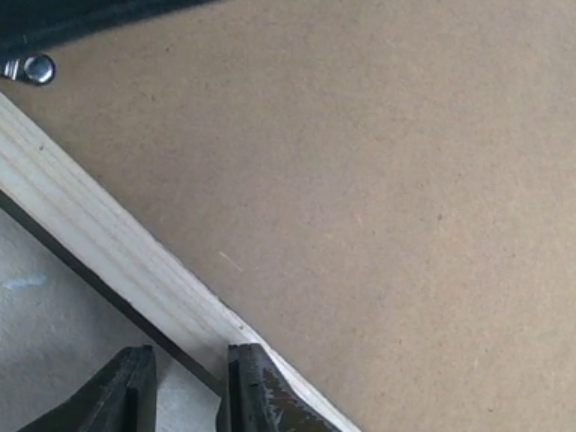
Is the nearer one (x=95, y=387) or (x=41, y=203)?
(x=95, y=387)

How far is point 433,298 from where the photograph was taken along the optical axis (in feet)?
0.642

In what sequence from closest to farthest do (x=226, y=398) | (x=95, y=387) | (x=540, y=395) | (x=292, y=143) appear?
1. (x=95, y=387)
2. (x=226, y=398)
3. (x=292, y=143)
4. (x=540, y=395)

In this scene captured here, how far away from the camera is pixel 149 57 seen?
6.05 inches

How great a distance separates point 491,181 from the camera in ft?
0.688

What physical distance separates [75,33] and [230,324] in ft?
0.251

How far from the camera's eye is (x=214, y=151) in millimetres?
161

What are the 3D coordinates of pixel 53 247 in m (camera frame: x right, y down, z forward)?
(-0.052, 0.007, 0.139)

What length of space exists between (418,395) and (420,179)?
63mm

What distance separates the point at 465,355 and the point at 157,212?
0.353ft

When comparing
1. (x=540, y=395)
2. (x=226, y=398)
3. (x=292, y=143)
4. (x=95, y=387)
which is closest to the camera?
(x=95, y=387)

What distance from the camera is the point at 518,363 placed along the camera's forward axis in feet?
0.698

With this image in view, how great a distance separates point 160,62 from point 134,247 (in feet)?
0.153

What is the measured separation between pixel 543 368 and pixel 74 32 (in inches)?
7.29

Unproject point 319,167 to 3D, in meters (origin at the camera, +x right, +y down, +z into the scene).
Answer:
(0.008, -0.013, 0.177)

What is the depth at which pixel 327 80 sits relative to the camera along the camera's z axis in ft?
0.590

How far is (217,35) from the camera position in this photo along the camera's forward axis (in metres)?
0.164

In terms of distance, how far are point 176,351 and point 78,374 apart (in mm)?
24

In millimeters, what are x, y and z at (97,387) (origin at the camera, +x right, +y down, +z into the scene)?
(-33, 30, 108)

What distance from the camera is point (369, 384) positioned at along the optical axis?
0.597 ft

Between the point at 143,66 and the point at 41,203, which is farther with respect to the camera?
the point at 143,66

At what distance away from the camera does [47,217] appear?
0.129 meters
